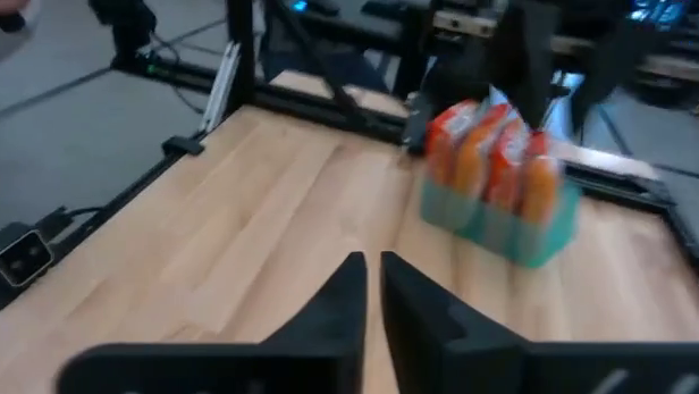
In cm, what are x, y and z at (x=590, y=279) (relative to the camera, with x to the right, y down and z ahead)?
(30.1, 10.4, 46.3)

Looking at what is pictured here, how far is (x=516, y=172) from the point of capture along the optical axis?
0.418 metres

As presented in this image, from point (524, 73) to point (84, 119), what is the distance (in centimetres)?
228.9

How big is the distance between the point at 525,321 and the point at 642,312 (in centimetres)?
15.6

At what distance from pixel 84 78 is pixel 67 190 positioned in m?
1.067

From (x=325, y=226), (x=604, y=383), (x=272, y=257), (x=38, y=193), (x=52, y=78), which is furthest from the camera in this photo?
(x=52, y=78)

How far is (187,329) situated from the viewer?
13.26 inches

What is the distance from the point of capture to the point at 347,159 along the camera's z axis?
58.6 centimetres

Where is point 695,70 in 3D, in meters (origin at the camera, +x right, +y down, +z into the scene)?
(0.214, -0.078, 0.233)

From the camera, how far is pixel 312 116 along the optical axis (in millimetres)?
648

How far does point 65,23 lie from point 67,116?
153.7 cm

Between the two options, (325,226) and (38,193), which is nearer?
(325,226)

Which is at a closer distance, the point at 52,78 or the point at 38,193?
the point at 38,193

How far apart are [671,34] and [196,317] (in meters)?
0.418

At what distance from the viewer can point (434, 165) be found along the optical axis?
45.7cm

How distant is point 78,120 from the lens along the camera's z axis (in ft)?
6.211

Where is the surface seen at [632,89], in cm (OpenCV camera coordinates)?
(18.9, -7.2, 25.0)

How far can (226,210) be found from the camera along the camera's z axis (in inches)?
18.17

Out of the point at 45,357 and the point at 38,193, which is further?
the point at 38,193

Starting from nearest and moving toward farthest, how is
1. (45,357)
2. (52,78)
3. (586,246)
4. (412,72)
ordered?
(45,357) → (586,246) → (412,72) → (52,78)

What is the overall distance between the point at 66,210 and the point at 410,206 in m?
0.410

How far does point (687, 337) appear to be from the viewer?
0.417 metres

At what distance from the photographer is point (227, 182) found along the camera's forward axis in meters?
0.501
